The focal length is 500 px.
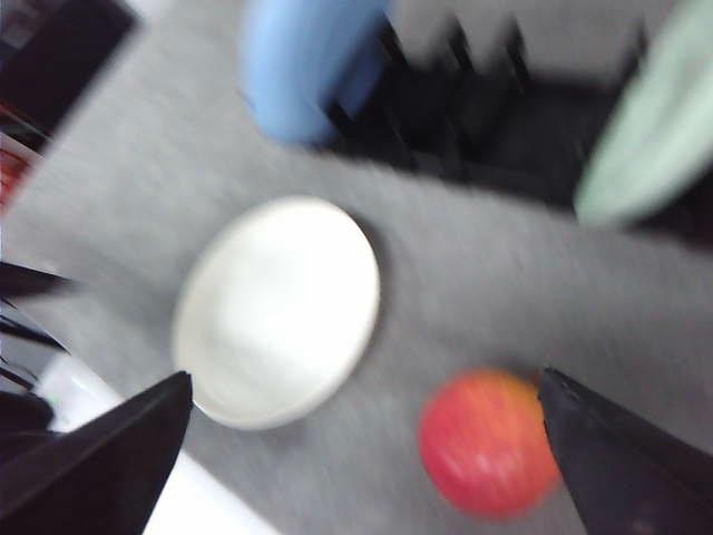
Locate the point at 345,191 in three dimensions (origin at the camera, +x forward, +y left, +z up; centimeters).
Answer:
(47.7, 1.9, 7.1)

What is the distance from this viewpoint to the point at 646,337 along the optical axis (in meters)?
0.313

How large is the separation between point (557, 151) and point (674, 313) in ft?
0.481

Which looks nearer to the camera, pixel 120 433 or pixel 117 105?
pixel 120 433

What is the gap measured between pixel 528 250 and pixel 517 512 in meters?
0.182

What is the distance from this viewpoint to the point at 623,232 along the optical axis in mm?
347

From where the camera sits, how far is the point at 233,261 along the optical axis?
1.630ft

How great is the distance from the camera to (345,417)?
0.381 m

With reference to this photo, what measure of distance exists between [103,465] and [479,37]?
0.499 meters

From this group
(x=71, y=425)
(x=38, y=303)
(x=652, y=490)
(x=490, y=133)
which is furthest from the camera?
(x=38, y=303)

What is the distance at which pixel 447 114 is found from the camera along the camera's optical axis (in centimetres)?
44.7

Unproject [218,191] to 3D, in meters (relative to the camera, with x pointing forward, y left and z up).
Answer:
(0.560, 0.163, 0.083)

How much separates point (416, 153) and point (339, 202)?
0.294 ft

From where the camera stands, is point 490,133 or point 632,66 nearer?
point 632,66

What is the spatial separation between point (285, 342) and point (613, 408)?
354mm

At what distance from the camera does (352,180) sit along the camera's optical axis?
480mm

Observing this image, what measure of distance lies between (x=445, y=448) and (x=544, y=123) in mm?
269

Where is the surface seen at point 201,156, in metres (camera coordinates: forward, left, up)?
(0.600, 0.196, 0.130)

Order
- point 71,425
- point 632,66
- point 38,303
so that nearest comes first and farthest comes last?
point 632,66, point 71,425, point 38,303

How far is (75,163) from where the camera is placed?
2.388ft

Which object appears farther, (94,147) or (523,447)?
(94,147)

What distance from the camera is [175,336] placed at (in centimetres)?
49.6

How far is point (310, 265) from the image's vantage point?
17.95 inches
